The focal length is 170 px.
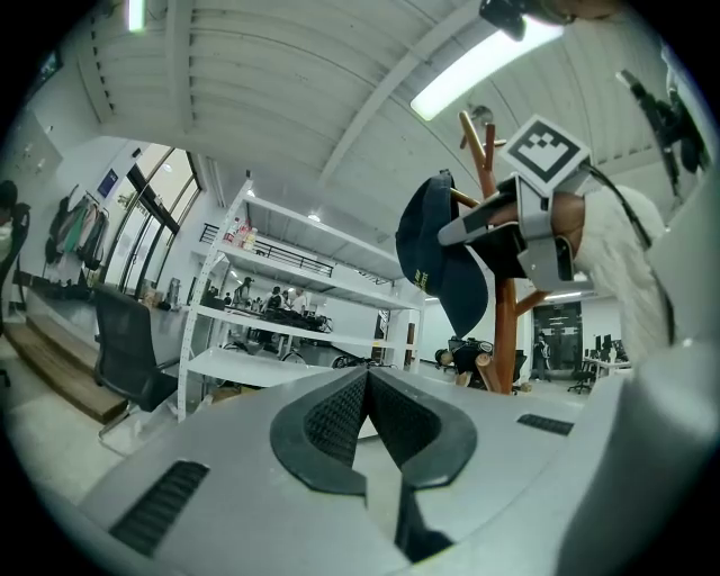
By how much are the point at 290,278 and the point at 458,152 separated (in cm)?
199.0

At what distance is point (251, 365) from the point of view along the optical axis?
110.0cm

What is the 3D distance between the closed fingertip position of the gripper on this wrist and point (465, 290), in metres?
0.169

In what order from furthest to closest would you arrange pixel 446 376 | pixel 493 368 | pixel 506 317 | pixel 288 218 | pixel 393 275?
pixel 446 376, pixel 393 275, pixel 288 218, pixel 506 317, pixel 493 368

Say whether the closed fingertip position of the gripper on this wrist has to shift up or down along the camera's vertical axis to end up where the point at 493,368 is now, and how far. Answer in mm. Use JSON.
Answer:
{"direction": "down", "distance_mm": 30}

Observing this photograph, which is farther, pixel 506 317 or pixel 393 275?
pixel 393 275

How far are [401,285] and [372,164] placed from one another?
150.1 centimetres

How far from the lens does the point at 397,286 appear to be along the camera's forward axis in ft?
7.203

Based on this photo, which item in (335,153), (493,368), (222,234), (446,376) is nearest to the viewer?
(493,368)

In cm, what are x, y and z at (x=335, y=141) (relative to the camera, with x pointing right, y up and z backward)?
(-29.0, 148.5, -141.6)

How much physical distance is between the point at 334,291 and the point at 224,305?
925mm

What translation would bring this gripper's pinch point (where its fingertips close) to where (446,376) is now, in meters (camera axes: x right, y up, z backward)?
(2.036, -2.212, -3.595)

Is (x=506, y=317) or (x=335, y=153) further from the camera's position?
(x=335, y=153)

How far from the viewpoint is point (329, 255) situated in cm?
183.0

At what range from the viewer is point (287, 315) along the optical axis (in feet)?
4.235

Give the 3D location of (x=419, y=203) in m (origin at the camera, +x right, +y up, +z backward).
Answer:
(0.094, 0.143, -0.267)

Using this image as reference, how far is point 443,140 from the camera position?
3.951ft

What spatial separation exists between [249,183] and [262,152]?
1.061 m

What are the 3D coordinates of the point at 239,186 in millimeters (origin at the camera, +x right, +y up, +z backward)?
(-4064, 3248, -4309)

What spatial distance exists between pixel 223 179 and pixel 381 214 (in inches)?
219.52

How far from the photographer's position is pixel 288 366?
1380mm

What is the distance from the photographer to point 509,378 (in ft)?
0.525

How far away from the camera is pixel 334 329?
18.746ft

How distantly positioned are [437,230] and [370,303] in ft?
5.438

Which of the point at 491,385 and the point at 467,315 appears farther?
the point at 467,315

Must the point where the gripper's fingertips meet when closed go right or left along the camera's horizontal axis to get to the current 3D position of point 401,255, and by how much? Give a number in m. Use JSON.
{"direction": "right", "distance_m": 0.059}

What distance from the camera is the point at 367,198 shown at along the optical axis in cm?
221.5
